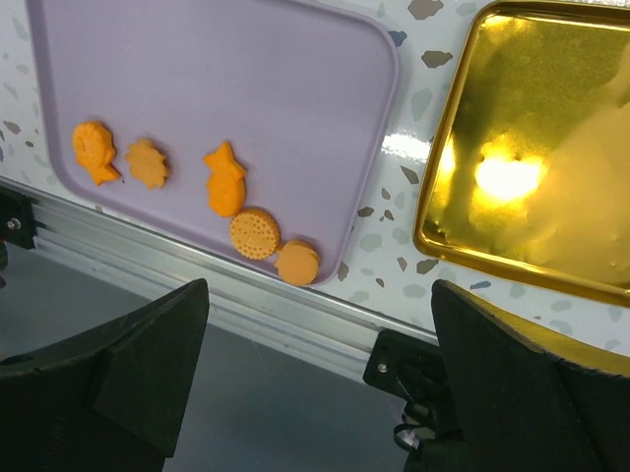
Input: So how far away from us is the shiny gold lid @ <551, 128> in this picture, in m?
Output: roughly 0.249 metres
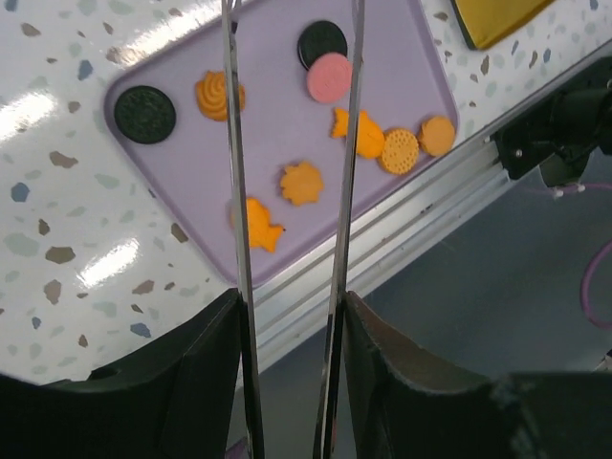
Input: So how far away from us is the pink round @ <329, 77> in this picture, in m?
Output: roughly 0.336 metres
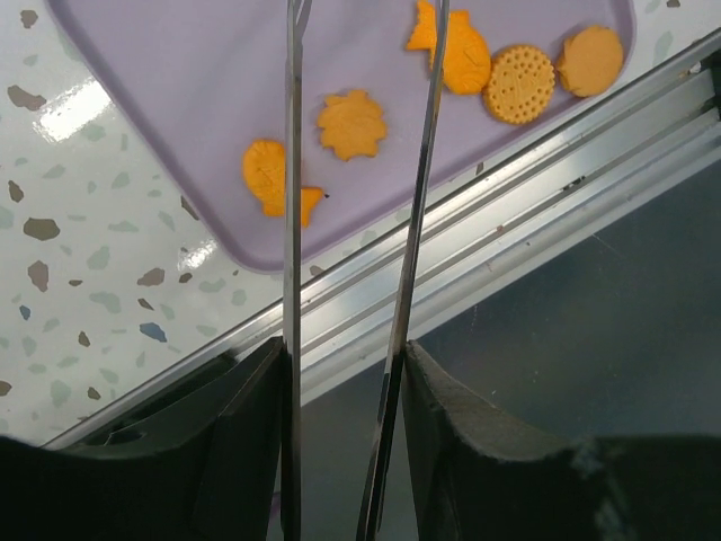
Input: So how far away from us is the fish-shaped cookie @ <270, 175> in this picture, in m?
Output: roughly 0.275 metres
